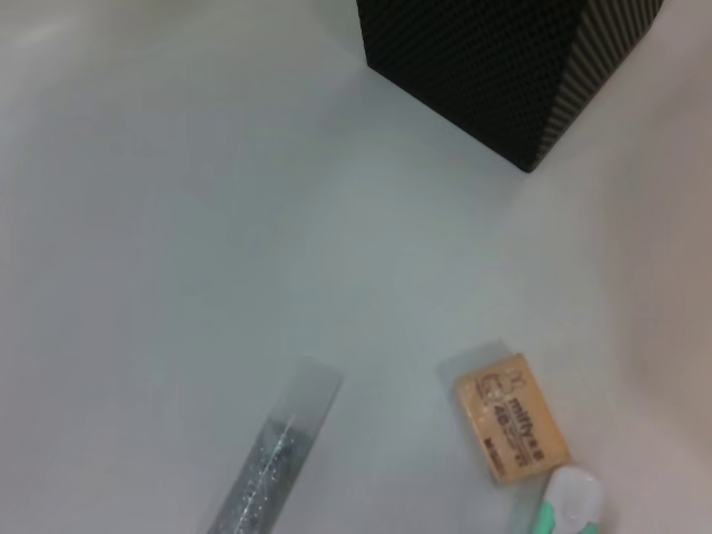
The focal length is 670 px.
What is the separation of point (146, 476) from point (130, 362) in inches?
1.43

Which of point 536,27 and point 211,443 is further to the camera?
point 211,443

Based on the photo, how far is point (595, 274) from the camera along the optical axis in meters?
0.21

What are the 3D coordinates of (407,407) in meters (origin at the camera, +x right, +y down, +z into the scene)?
(0.013, 0.043, 0.206)

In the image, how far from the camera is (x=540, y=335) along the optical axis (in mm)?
209

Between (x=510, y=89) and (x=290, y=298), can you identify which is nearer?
(x=510, y=89)

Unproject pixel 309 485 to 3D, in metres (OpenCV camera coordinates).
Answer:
(-0.016, 0.065, 0.202)

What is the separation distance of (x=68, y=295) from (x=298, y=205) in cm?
8.3

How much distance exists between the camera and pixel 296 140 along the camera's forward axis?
9.32 inches

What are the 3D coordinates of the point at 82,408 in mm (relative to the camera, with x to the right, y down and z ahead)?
(-89, 45, 216)

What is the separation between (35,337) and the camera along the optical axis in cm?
22.5

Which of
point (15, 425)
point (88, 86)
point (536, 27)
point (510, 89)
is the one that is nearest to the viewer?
point (536, 27)

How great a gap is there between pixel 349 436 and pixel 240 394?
1.46 inches

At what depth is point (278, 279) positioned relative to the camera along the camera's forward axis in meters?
0.22

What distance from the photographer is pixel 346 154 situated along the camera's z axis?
0.23 m

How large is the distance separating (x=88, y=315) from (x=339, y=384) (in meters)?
0.09

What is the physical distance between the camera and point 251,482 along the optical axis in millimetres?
204

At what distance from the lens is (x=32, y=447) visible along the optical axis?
0.21 metres

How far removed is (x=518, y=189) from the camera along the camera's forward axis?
223 mm

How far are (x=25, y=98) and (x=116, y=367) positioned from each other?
0.11 metres

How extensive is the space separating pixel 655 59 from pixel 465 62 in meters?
0.08

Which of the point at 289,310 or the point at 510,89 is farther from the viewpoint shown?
the point at 289,310

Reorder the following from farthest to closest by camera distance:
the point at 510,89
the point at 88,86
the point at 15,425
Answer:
the point at 88,86 > the point at 15,425 > the point at 510,89
